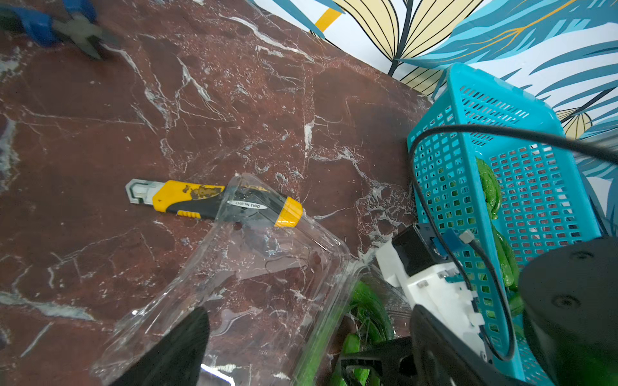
(1) Of pixel column 465, row 320 and pixel column 345, row 290, which one is farther from the camera? Tell me briefly.
Solution: The farther one is pixel column 345, row 290.
(2) Which is nearer to the camera, would you say: pixel column 328, row 299 or pixel column 401, row 36? Tell me briefly.
Solution: Pixel column 328, row 299, I think.
(3) distance from camera to pixel column 348, row 242? Tell me briefly.
Solution: It's about 26.6cm away.
(4) Would you say pixel column 388, row 165 lies more than 70cm from where the camera is? (Y/N)
Solution: N.
(5) Give the depth of pixel column 465, row 80 relative to the camera. Tell me briefly.
Solution: Looks like 27.5cm.
(6) Pixel column 328, row 299 to pixel column 465, row 80, how far? Tell me briefly.
Solution: Just about 30.4cm.
